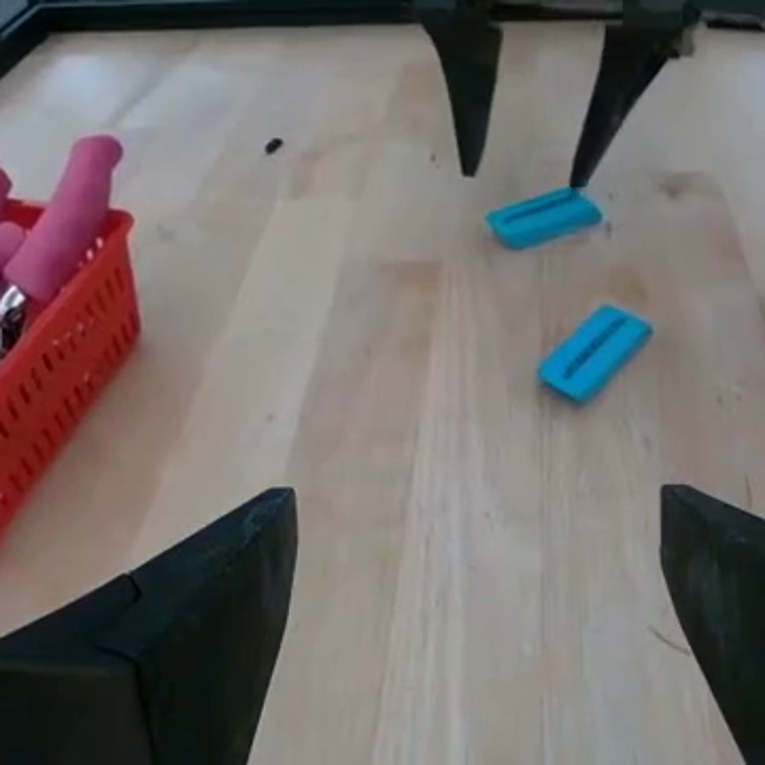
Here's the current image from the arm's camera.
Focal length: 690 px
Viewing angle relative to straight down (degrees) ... 42°
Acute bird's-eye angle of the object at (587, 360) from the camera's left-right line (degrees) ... 45°
